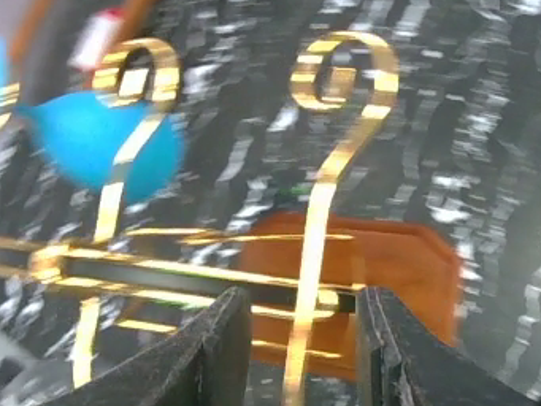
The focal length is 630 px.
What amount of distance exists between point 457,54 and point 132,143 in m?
0.32

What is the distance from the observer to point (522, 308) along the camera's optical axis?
46.5 cm

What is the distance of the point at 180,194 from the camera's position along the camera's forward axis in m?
0.67

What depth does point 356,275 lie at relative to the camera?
52.9 centimetres

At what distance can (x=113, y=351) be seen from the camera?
0.67 m

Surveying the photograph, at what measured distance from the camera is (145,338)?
651mm

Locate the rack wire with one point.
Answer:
(324,173)

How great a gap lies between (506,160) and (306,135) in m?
0.19

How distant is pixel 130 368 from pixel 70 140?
1.345 feet

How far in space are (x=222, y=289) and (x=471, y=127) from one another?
31.3cm

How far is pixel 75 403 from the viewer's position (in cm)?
8.0

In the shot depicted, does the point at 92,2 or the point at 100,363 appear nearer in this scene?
the point at 100,363

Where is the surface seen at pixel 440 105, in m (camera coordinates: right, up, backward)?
(0.148, 0.085, -0.537)

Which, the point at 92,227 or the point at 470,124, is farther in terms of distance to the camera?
the point at 92,227

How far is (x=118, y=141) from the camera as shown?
1.597 ft

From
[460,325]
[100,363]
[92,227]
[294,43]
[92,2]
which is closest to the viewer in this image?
[460,325]

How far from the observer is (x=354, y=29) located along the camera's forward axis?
59.8 cm

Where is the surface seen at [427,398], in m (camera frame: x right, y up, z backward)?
(0.020, -0.025, -0.076)
